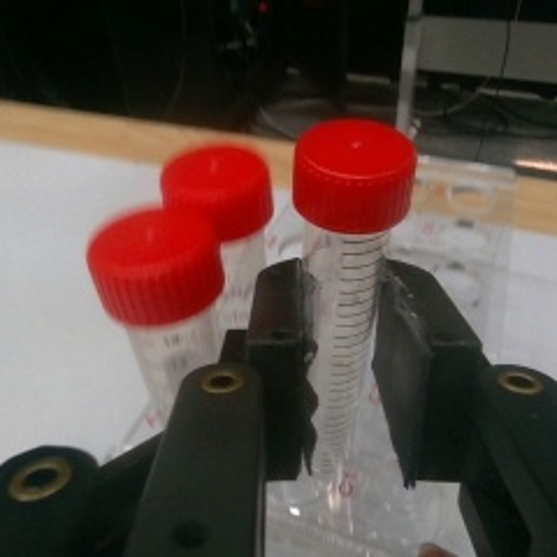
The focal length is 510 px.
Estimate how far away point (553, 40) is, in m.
1.346
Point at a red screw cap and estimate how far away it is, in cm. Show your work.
Position in the image: (214, 179)
Opposite edges: (163, 201), (269, 186)
Size in pixels = √((269 - 163)² + (201 - 186)²) = 107 px
Real size ≈ 2.0 cm
Depth = focal length · real size / size in pixels = 510 · 2.0 / 107 = 9.5 cm
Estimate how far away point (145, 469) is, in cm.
6.7
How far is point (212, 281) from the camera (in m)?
0.081
